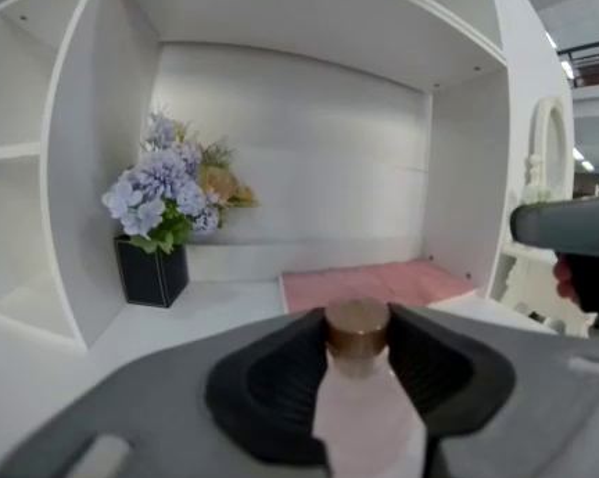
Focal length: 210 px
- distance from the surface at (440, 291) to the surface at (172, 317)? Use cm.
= 49.4
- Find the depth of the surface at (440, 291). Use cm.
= 36.9
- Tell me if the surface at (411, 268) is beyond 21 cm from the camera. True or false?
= true
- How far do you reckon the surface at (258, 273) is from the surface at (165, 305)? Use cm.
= 19.4
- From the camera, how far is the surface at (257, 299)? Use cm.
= 40.1
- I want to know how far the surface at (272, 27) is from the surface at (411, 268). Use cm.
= 61.5
